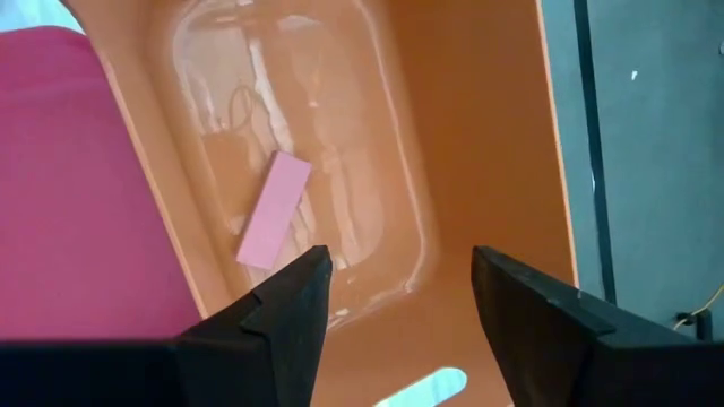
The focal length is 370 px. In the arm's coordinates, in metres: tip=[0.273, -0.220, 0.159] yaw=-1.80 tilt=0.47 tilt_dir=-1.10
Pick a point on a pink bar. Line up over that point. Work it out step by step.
Pink bar: at (274, 211)
Going straight down, the gripper lands at: (293, 218)
Offset right in the picture ≈ -0.015 m
Offset up in the picture ≈ 0.007 m
Picture right, in the arm's axes = (cos(yaw), sin(yaw)) = (cos(-1.80), sin(-1.80)) = (-0.227, -0.974)
Picture up, in the arm's axes = (-sin(yaw), cos(yaw)) = (0.974, -0.227)
Move = offset right × picture right + offset up × picture up = -0.015 × (-0.227, -0.974) + 0.007 × (0.974, -0.227) = (0.010, 0.013) m
Target = tip + move = (0.273, -0.220) + (0.010, 0.013) = (0.283, -0.207) m
Distance to move = √(0.010² + 0.013²) = 0.016 m
Already lined up (within 0.02 m)? 0.016 < 0.02, so yes
